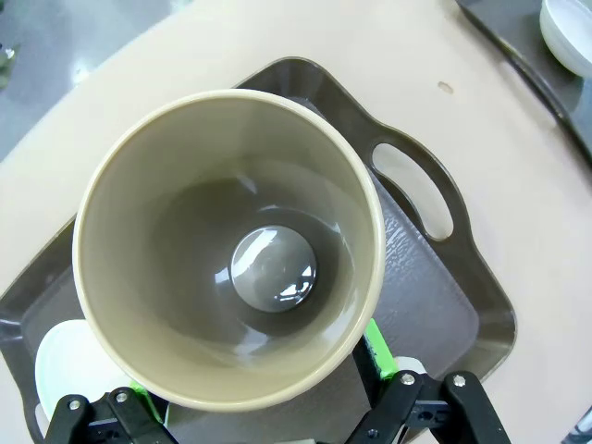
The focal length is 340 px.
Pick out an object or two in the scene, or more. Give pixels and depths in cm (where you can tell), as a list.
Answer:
- dark textured mat (421, 288): 23.2 cm
- cup (232, 251)

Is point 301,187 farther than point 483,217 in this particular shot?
No

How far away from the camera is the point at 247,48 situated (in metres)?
0.280

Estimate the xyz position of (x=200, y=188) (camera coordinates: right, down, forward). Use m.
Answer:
(-0.034, -0.016, 0.125)

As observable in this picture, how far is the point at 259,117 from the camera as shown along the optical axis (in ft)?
0.302

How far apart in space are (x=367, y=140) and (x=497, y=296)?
0.153 m

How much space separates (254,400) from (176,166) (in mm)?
77

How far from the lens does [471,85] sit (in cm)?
26.1

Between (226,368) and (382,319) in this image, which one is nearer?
(226,368)

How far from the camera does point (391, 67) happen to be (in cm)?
26.8

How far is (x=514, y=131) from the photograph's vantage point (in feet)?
0.827

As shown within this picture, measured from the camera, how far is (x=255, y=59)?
27.7 cm

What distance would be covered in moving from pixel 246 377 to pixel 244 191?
0.075 m

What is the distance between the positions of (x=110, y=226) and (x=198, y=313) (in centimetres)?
5.7

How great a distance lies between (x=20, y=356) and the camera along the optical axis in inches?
9.27

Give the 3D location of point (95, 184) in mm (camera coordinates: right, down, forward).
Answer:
(-55, -13, 84)

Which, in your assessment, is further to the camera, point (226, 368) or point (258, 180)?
point (258, 180)

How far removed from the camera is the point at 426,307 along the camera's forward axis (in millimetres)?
230
